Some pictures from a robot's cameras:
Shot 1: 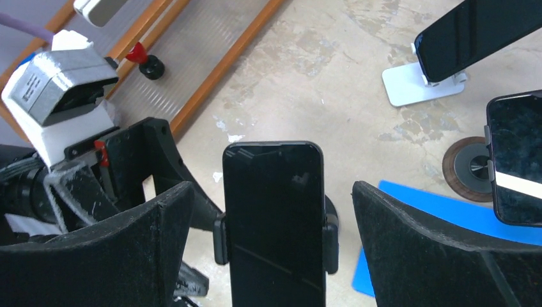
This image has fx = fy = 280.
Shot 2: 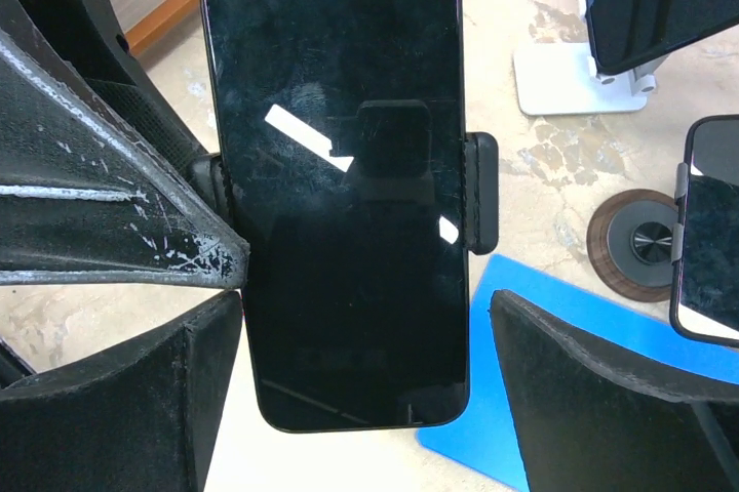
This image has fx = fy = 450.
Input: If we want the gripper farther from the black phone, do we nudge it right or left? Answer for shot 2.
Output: left
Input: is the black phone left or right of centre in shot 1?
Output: right
